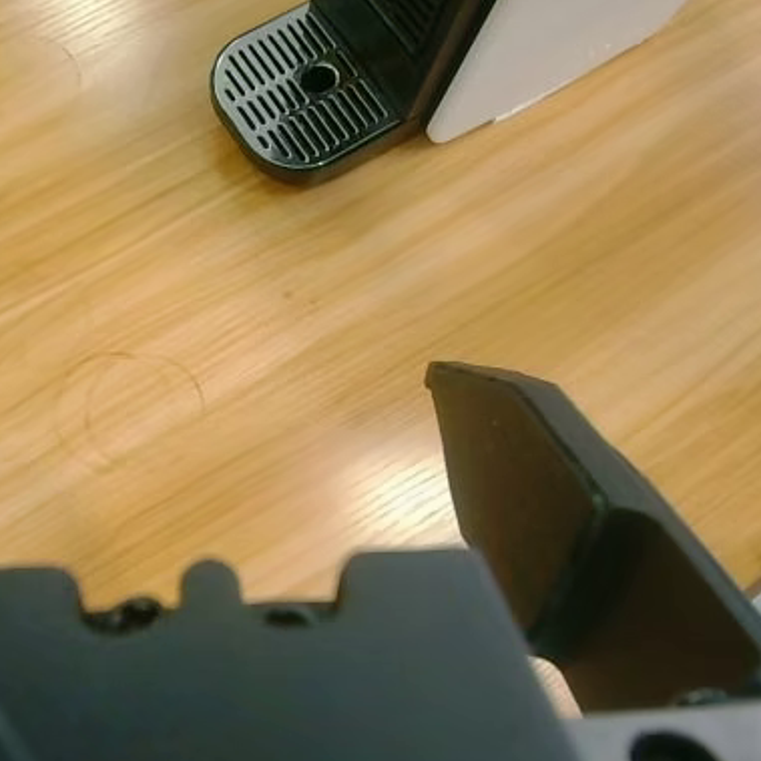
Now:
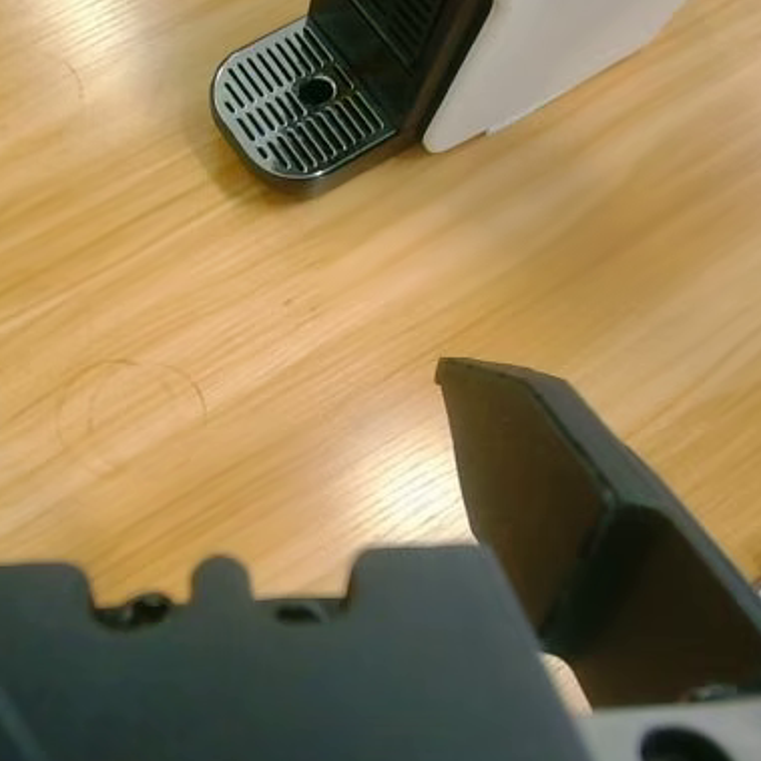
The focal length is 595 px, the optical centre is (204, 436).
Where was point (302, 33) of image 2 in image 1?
[304, 19]
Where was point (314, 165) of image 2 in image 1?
[315, 155]
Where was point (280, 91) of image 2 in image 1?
[281, 78]
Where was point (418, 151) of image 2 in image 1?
[422, 141]
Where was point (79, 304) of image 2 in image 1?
[76, 295]
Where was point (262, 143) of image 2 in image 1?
[262, 132]
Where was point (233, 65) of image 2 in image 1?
[234, 51]
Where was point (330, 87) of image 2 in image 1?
[333, 74]
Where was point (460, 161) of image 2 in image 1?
[464, 152]
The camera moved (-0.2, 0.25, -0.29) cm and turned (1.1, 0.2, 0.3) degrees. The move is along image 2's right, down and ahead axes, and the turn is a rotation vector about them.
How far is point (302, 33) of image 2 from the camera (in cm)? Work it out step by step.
Same point in image 1: (304, 19)
Lens distortion: small
Without the rotation = (304, 19) rotated by (-1.1, -0.2, -0.3) degrees = (298, 36)
Disparity in x = 298 - 302 = -4 px, too small to triangulate
Depth ≈ 31.9 cm
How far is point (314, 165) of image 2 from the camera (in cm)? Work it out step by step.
Same point in image 1: (315, 155)
Lens distortion: small
Without the rotation = (315, 155) rotated by (-1.1, -0.2, -0.3) degrees = (310, 168)
Disparity in x = 310 - 314 = -4 px, too small to triangulate
Depth ≈ 30.5 cm
